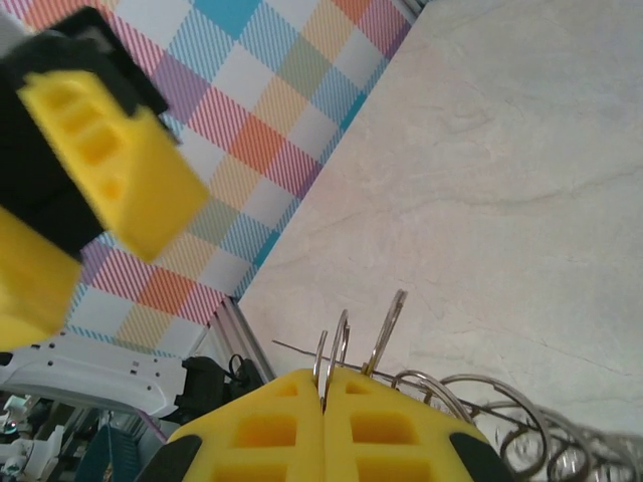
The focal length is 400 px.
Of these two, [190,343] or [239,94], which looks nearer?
[239,94]

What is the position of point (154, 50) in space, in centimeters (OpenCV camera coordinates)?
(-27.0, -31.9, 65.1)

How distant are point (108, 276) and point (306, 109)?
504 millimetres

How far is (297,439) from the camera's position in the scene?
6.4 cm

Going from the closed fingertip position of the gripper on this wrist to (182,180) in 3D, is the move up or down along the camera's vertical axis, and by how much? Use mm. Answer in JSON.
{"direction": "up", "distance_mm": 53}

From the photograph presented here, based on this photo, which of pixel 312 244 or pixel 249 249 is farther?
pixel 249 249

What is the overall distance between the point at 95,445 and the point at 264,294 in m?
0.54

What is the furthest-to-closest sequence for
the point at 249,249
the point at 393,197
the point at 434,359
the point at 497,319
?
the point at 249,249 > the point at 393,197 > the point at 434,359 > the point at 497,319

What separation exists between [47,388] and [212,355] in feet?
1.24

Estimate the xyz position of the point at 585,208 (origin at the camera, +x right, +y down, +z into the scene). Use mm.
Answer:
(251, -32, 366)

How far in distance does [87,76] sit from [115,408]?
478 mm

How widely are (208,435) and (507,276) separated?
1.283 feet

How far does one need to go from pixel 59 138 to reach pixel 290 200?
2.454ft

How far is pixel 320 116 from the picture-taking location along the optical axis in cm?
81.6

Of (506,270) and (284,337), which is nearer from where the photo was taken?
(506,270)

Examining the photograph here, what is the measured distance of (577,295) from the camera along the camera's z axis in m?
0.34

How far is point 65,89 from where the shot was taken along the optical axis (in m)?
0.12

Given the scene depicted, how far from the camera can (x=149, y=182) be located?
0.337 feet

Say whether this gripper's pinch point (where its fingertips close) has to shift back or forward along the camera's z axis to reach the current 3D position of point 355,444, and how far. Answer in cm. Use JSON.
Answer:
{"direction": "back", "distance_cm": 3.1}

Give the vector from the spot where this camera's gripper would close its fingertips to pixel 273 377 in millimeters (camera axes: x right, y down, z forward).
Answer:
(-68, 174, 517)

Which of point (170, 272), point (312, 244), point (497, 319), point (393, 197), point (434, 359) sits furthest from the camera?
point (170, 272)

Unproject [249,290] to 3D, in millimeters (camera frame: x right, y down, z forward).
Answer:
(-134, 97, 792)

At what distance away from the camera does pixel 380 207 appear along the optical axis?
0.59 m

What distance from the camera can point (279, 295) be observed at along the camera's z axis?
27.50 inches

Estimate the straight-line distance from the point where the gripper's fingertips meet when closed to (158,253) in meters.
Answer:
0.06

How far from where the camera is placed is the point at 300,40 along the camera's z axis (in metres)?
0.75

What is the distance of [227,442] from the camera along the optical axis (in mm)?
63
